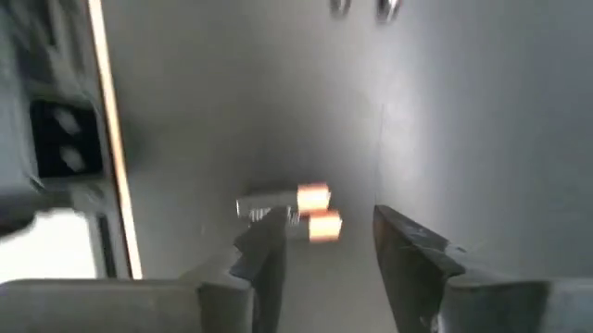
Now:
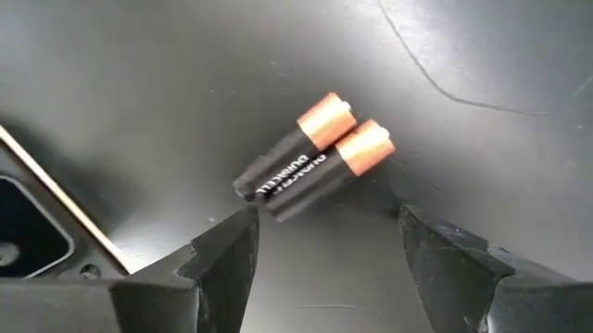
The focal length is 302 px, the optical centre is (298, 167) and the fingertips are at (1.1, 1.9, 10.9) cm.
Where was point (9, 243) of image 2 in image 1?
[78, 151]
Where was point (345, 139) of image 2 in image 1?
[317, 214]
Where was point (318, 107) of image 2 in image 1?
[313, 188]
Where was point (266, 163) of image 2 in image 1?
[267, 201]
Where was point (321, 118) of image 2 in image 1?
[311, 196]
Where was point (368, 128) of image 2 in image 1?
[332, 216]
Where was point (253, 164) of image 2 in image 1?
[258, 197]
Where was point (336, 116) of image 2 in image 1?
[320, 199]
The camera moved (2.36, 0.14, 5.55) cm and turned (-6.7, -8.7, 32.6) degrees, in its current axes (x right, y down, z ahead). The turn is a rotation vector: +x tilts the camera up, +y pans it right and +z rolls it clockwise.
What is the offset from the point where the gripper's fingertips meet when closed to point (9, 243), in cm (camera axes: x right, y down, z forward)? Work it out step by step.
In image 1: (78, 151)
Lens distortion: small
Corrected for the turn = (78, 151) rotated by (6.7, 8.7, -32.6) degrees = (155, 218)
Disparity in x = 155 − 9 = 146 px
Pixels from centre = 155 − 298 = -143 px
Depth = (focal length × move right − pixels from centre × move ahead) / disparity = (302 × 2.36 − (-143) × 5.55) / 146 = (712.72 − (-793.65)) / 146 = 1506.37 / 146 = 10.3 cm
Right of the camera = (x − centre x) × depth / focal length = (9 − 298) × 10.3 / 302 = -9.9 cm
Down from the camera = (y − centre y) × depth / focal length = (243 − 167) × 10.3 / 302 = 2.6 cm
From the fingertips = (right, down, depth) − fingertips = (-9.9, 2.6, 10.3) − (1.1, 1.9, 10.9) = (-11.0, 0.7, -0.6) cm
Is that point where the fingertips would close? no
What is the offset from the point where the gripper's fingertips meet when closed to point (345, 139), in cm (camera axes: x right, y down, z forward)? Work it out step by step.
In image 1: (317, 214)
Lens distortion: small
Corrected for the turn = (317, 214) rotated by (6.7, 8.7, -32.6) degrees = (374, 150)
Disparity in x = 374 − 345 = 29 px
Pixels from centre = 374 − 298 = 76 px
Depth = (focal length × move right − pixels from centre × move ahead) / disparity = (302 × 2.36 − 76 × 5.55) / 29 = (712.72 − 421.8) / 29 = 290.92 / 29 = 10.0 cm
Right of the camera = (x − centre x) × depth / focal length = (345 − 298) × 10.0 / 302 = 1.6 cm
Down from the camera = (y − centre y) × depth / focal length = (139 − 167) × 10.0 / 302 = -0.9 cm
From the fingertips = (right, down, depth) − fingertips = (1.6, -0.9, 10.0) − (1.1, 1.9, 10.9) = (0.5, -2.8, -0.9) cm
Is that point where the fingertips would close? no
